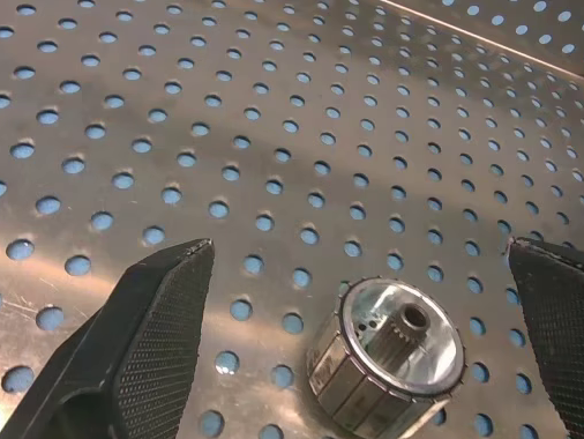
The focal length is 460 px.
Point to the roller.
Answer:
(388, 373)

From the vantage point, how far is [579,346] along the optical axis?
75 mm

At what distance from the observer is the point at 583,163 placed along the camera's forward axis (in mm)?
262

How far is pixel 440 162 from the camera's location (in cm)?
22.8

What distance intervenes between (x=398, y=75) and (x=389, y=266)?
0.125m

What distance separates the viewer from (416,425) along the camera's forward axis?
131 mm

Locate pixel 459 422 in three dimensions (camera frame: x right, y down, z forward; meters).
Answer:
(0.057, 0.069, 0.156)

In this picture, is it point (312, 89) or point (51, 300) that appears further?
point (312, 89)

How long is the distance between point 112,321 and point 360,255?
0.423 feet

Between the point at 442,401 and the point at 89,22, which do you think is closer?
the point at 442,401

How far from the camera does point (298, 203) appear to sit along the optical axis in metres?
0.191

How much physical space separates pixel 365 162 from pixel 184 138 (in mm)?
83

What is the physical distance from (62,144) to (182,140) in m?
0.045

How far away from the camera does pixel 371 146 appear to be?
0.220 m

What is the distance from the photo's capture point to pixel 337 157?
0.690 ft

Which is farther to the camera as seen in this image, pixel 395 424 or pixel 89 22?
pixel 89 22

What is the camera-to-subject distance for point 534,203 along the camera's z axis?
230 millimetres

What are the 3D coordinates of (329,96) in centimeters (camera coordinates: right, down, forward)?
(1.9, -6.3, 23.0)
